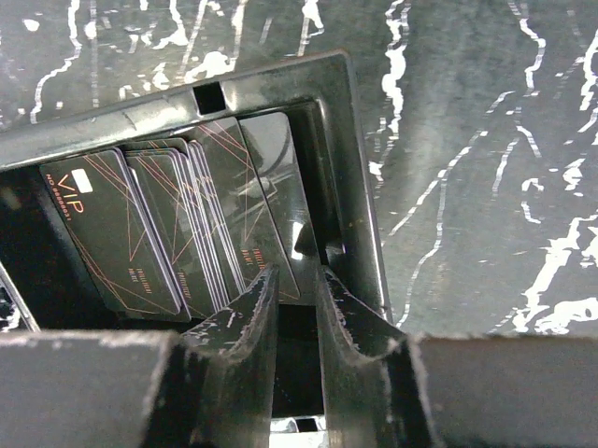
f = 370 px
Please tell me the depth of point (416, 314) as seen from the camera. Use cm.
About 19.8 cm.
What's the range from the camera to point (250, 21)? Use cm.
About 15.1 cm.
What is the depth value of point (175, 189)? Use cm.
About 15.7 cm.
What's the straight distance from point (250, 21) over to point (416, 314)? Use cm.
About 16.4 cm.
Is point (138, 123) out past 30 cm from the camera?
No.
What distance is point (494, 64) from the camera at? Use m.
About 0.149 m.
